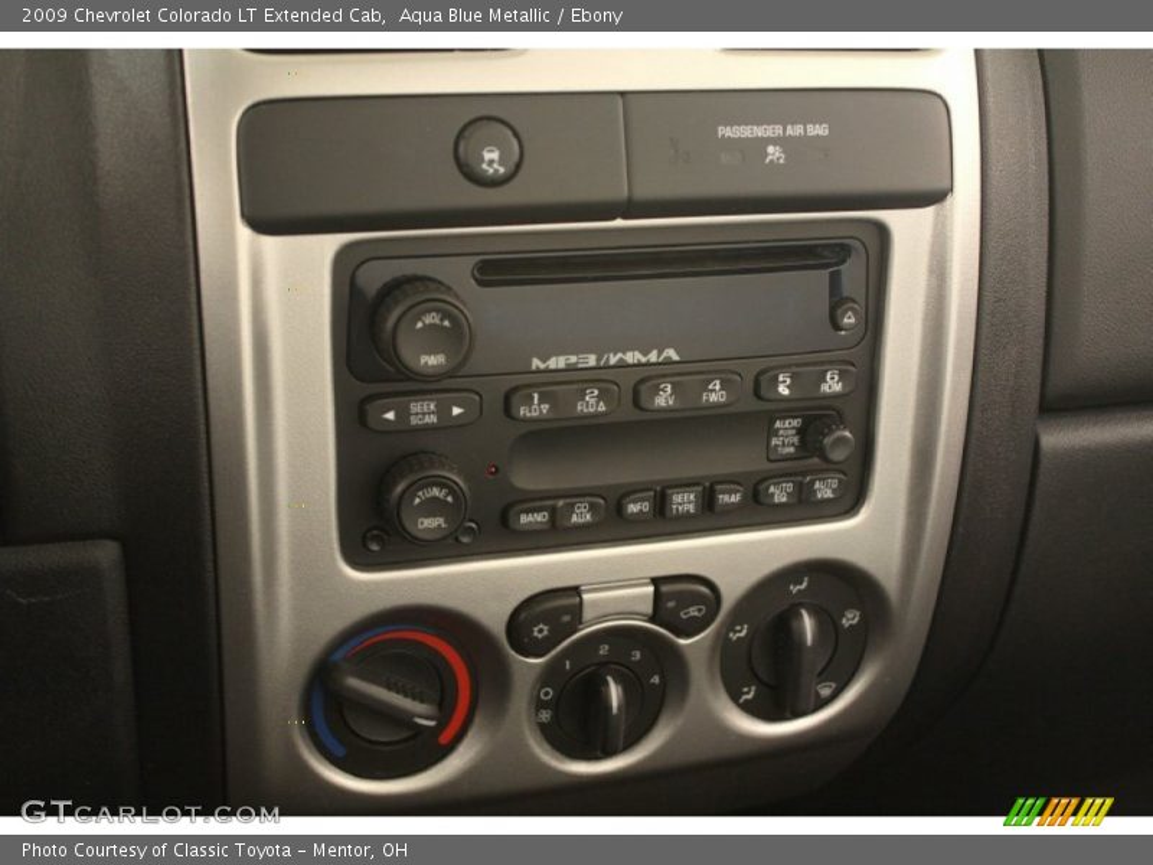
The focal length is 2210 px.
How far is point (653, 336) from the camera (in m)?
0.74
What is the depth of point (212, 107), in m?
0.68
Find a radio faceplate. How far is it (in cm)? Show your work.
Pixel: (601, 385)
Endpoints: (337, 415), (874, 346)
Size in pixels = sqrt((874 - 337)^2 + (415 - 346)^2) = 541 px
Real size: about 18.2 cm
Distance from the camera = focal length * real size / size in pixels = 2210 * 18.2 / 541 = 74.3 cm
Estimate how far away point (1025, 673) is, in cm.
87.9
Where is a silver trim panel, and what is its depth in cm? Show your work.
Pixel: (301, 454)
Endpoints: (215, 495), (964, 397)
Size in pixels = sqrt((964 - 215)^2 + (495 - 397)^2) = 755 px
Real size: about 25.8 cm
Distance from the camera = focal length * real size / size in pixels = 2210 * 25.8 / 755 = 75.5 cm
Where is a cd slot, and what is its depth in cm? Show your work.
Pixel: (657, 264)
Endpoints: (473, 273), (851, 253)
Size in pixels = sqrt((851 - 473)^2 + (273 - 253)^2) = 379 px
Real size: about 12.7 cm
Distance from the camera = focal length * real size / size in pixels = 2210 * 12.7 / 379 = 74.1 cm
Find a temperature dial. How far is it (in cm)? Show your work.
Pixel: (391, 701)
Endpoints: (313, 738), (467, 663)
Size in pixels = sqrt((467 - 313)^2 + (738 - 663)^2) = 171 px
Real size: about 6.0 cm
Distance from the camera = focal length * real size / size in pixels = 2210 * 6.0 / 171 = 77.5 cm
